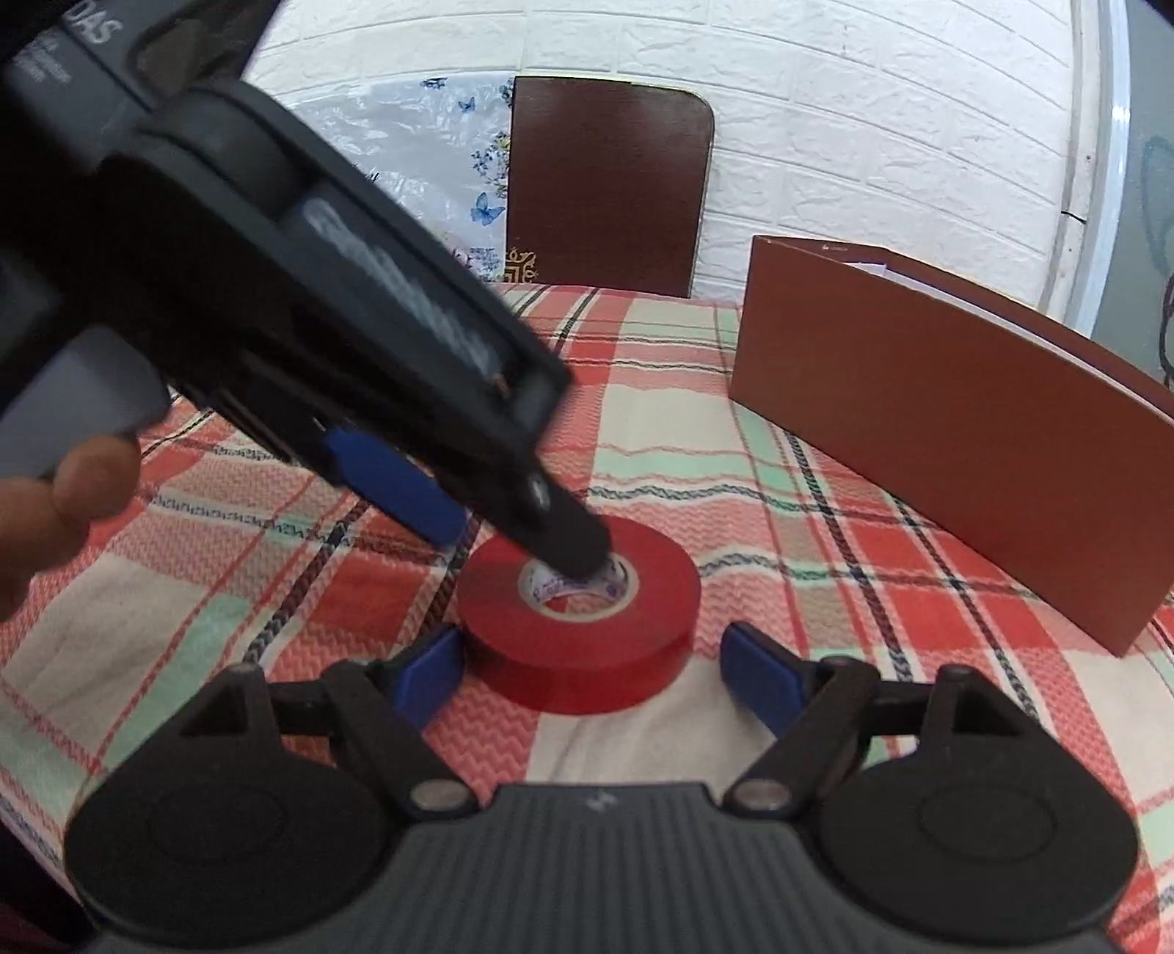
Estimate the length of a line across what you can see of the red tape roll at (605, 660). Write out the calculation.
True size ≈ 5.8 cm
Edges: (468, 638), (699, 599)
Size in the image = sqrt((699 - 468)^2 + (638 - 599)^2) = 234 px
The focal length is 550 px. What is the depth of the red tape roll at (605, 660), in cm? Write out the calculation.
Distance = focal length * true size / size in the image = 550 * 5.8 / 234 = 13.6 cm
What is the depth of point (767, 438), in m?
0.29
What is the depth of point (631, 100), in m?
0.44
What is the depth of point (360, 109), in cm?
44.8
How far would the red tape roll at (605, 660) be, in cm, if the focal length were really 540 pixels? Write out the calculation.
Distance = focal length * true size / size in the image = 540 * 5.8 / 234 = 13.4 cm
